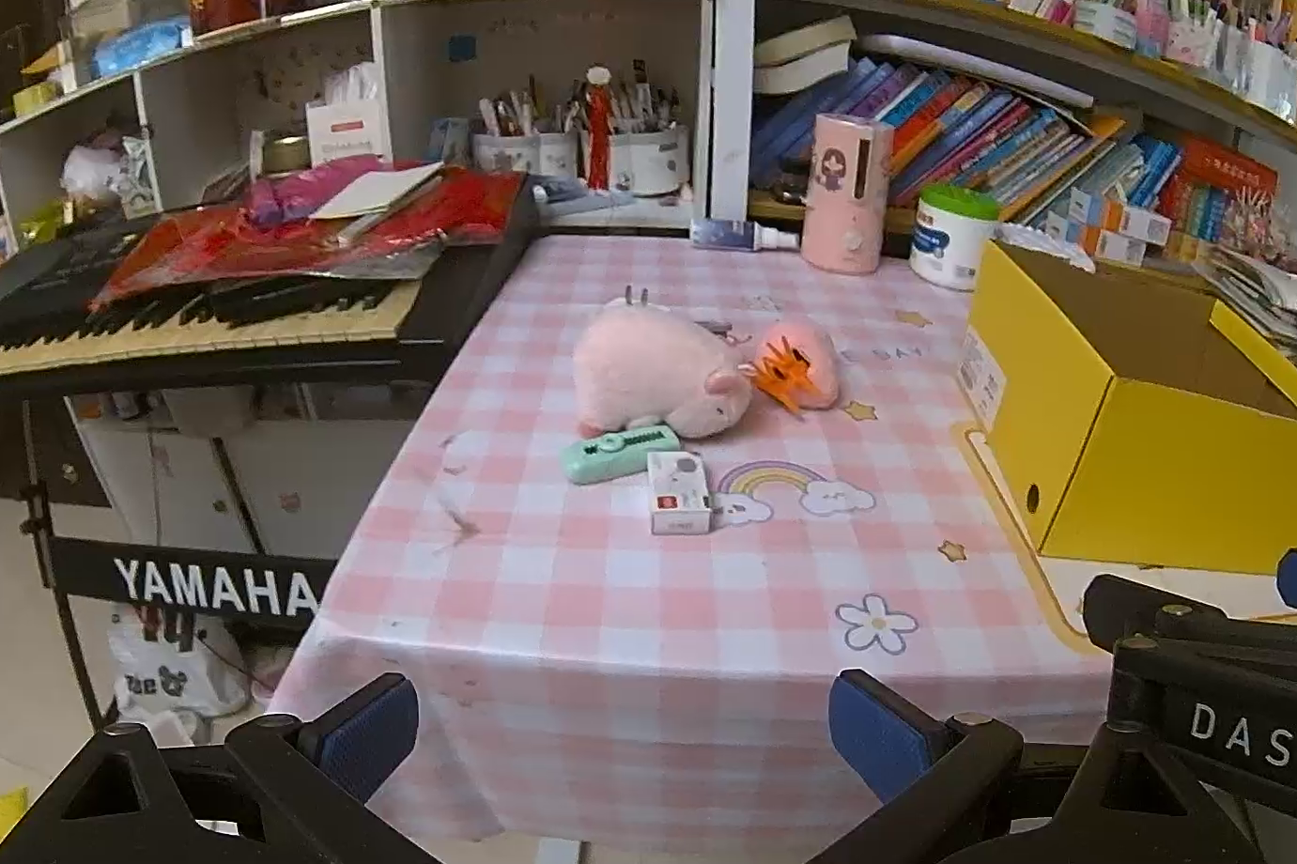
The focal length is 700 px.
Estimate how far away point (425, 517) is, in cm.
38.0
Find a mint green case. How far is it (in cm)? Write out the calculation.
Location: (620, 451)
Opposite edges: (563, 468), (679, 439)
Size in pixels = sqrt((679 - 563)**2 + (468 - 439)**2) = 120 px
Actual size ~ 7.1 cm
Depth = focal length * actual size / size in pixels = 700 * 7.1 / 120 = 41.4 cm
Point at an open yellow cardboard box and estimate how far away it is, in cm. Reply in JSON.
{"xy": [1160, 427], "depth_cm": 29.0}
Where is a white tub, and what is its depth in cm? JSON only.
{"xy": [953, 235], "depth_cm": 64.3}
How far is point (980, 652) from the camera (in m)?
0.306
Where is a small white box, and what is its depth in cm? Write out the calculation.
Location: (678, 495)
Opposite edges: (651, 494), (709, 491)
Size in pixels = sqrt((709 - 651)**2 + (494 - 491)**2) = 58 px
Actual size ~ 3.1 cm
Depth = focal length * actual size / size in pixels = 700 * 3.1 / 58 = 37.4 cm
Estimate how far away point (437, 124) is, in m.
0.812
